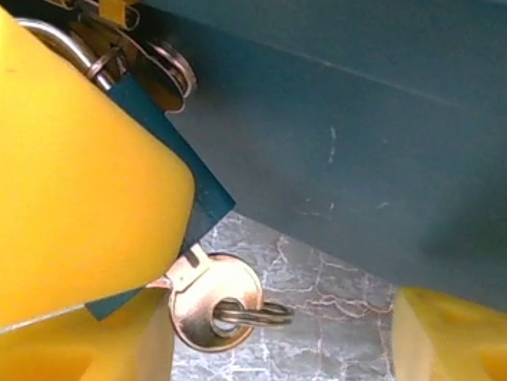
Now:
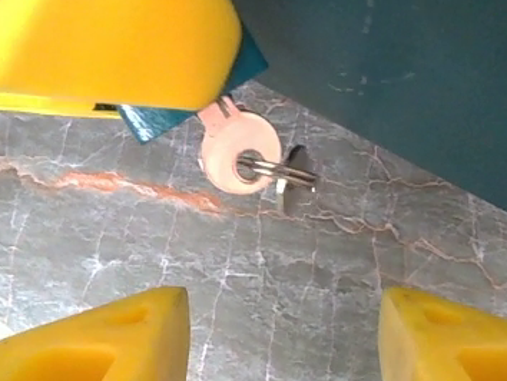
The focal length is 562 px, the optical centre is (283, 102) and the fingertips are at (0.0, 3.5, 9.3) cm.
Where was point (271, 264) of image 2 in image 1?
[277, 356]
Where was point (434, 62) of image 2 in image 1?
[410, 193]
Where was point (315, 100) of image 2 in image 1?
[285, 224]
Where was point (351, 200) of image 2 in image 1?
[352, 282]
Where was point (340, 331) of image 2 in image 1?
out of view
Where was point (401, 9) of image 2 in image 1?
[368, 142]
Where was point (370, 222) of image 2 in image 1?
[373, 304]
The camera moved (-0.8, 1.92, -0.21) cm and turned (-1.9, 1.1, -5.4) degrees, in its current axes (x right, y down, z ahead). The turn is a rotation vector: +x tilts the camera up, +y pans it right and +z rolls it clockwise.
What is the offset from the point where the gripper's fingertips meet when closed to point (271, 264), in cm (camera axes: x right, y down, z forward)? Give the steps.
Match in image 1: (277, 356)
Lens distortion: small
Without the rotation = (277, 356) rotated by (1.9, -1.1, 5.4) degrees = (244, 332)
Parallax in y = 332 − 264 = 68 px
Pixels from centre = 332 − 102 = 230 px
Depth = (focal length × move down − pixels from centre × move ahead) / parallax = (562 × 1.92 − 230 × (-0.21)) / 68 = (1079.04 − (-48.3)) / 68 = 1127.34 / 68 = 16.6 cm
Right of the camera = (x − centre x) × depth / focal length = (271 − 283) × 16.6 / 562 = -0.4 cm
Down from the camera = (y − centre y) × depth / focal length = (264 − 102) × 16.6 / 562 = 4.8 cm
Offset = (right, down, depth) − fingertips = (-0.4, 4.8, 16.6) − (0.0, 3.5, 9.3) = (-0.4, 1.3, 7.3) cm
Would the fingertips close on that exact spot? no
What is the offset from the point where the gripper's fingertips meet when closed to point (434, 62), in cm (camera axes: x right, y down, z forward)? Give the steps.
Match in image 1: (410, 193)
Lens distortion: small
Without the rotation = (410, 193) rotated by (1.9, -1.1, 5.4) degrees = (390, 185)
Parallax in y = 185 − 62 = 123 px
Pixels from centre = 185 − 102 = 83 px
Depth = (focal length × move down − pixels from centre × move ahead) / parallax = (562 × 1.92 − 83 × (-0.21)) / 123 = (1079.04 − (-17.43)) / 123 = 1096.47 / 123 = 8.9 cm
Right of the camera = (x − centre x) × depth / focal length = (434 − 283) × 8.9 / 562 = 2.4 cm
Down from the camera = (y − centre y) × depth / focal length = (62 − 102) × 8.9 / 562 = -0.6 cm
Offset = (right, down, depth) − fingertips = (2.4, -0.6, 8.9) − (0.0, 3.5, 9.3) = (2.4, -4.1, -0.4) cm
Would the fingertips close on that exact spot? no
